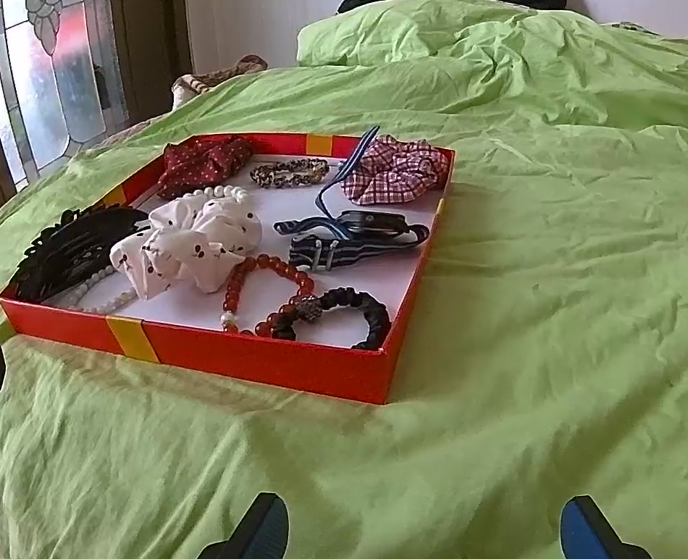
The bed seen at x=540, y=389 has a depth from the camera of 7.0 inches.
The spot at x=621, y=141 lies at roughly 17.9 inches from the camera.
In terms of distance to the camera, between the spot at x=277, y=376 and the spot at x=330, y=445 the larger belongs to the spot at x=277, y=376.
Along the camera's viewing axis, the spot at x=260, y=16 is 41.8 inches out.
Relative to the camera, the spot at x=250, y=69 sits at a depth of 32.4 inches.
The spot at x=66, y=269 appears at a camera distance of 10.6 inches.
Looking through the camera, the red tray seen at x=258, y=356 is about 7.2 inches away.
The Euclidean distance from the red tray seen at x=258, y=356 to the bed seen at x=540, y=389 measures 4.9 inches.
